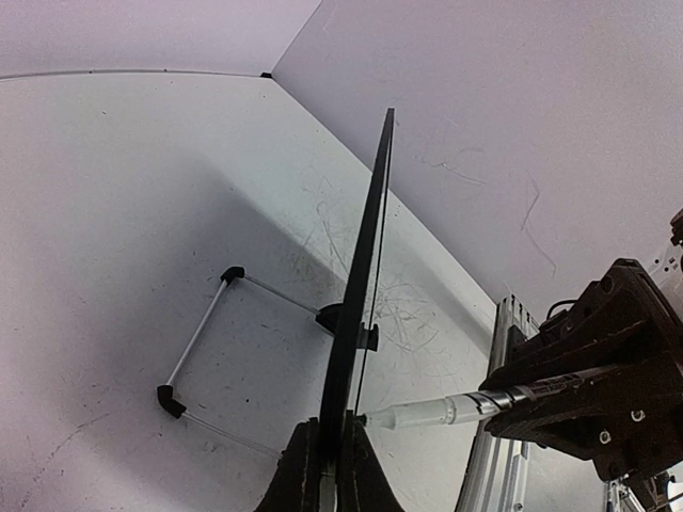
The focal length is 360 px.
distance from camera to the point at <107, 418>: 19 centimeters
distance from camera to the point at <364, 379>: 36 centimeters
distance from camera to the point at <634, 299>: 12 centimeters
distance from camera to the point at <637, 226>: 55 centimeters
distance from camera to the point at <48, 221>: 25 centimeters
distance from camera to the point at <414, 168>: 74 centimeters
